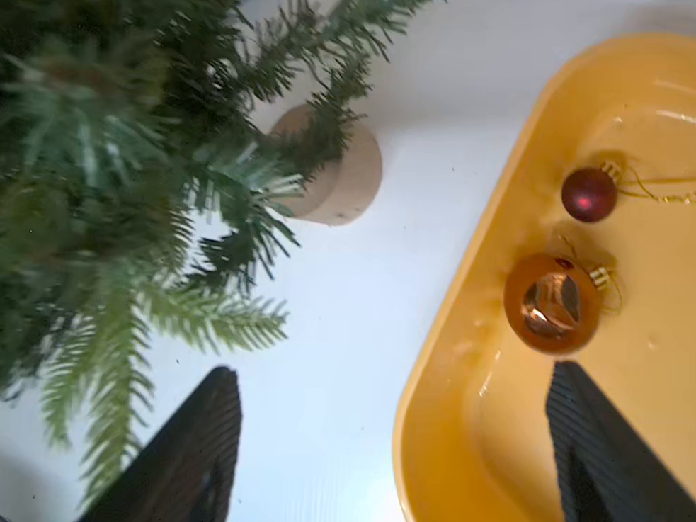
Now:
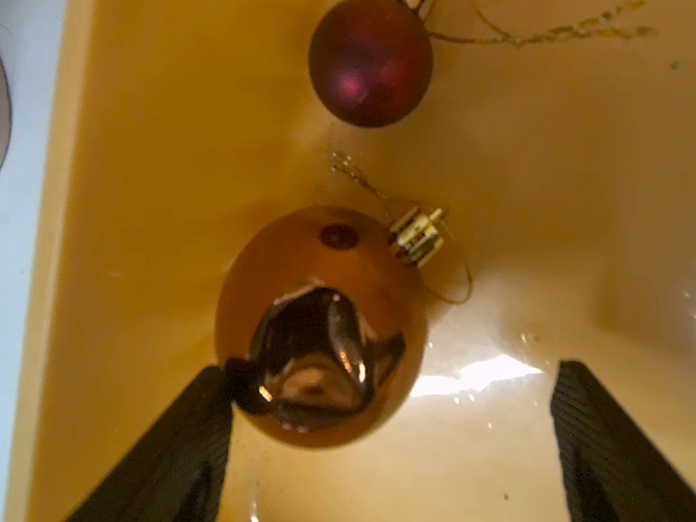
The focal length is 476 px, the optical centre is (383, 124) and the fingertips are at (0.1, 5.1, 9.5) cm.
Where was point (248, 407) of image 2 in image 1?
[514, 324]
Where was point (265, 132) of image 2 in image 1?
[534, 214]
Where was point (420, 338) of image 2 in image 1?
[596, 314]
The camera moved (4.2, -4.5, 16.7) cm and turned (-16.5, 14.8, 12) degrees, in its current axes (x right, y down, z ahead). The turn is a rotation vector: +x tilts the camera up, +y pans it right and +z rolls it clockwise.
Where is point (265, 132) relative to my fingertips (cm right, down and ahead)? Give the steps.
Match in image 1: (534, 214)
Lens distortion: small
With the camera's turn undone = (534, 214) rotated by (16.5, -14.8, -12) degrees = (406, 56)
Disparity in x = 406 - 265 = 141 px
Pixels from centre = 406 - 383 = 23 px
Depth = (focal length × move right - pixels from centre × move ahead) / disparity = (476 × 4.2 - 23 × 16.7) / 141 = (1999.2 - 384.1) / 141 = 1615.1 / 141 = 11.5 cm
Right of the camera = (x - centre x) × depth / focal length = (265 - 383) × 11.5 / 476 = -2.9 cm
Down from the camera = (y - centre y) × depth / focal length = (132 - 124) × 11.5 / 476 = 0.2 cm
Offset = (right, down, depth) - fingertips = (-2.9, 0.2, 11.5) - (0.1, 5.1, 9.5) = (-3.0, -4.9, 2.0) cm
Between the fingers? no
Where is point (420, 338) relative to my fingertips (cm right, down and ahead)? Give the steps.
Match in image 1: (596, 314)
Lens distortion: small
With the camera's turn undone = (596, 314) rotated by (16.5, -14.8, -12) degrees = (470, 130)
Disparity in y = 130 - 338 = -208 px
Pixels from centre = 130 - 124 = 6 px
Depth = (focal length × move down - pixels from centre × move ahead) / disparity = (476 × (-4.5) - 6 × 16.7) / (-208) = (-2142 - 100.2) / (-208) = -2242.2 / (-208) = 10.8 cm
Right of the camera ≈ 0.9 cm
Down from the camera ≈ 4.5 cm
Offset = (right, down, depth) - fingertips = (0.9, 4.5, 10.8) - (0.1, 5.1, 9.5) = (0.8, -0.6, 1.3) cm
Between the fingers? maybe
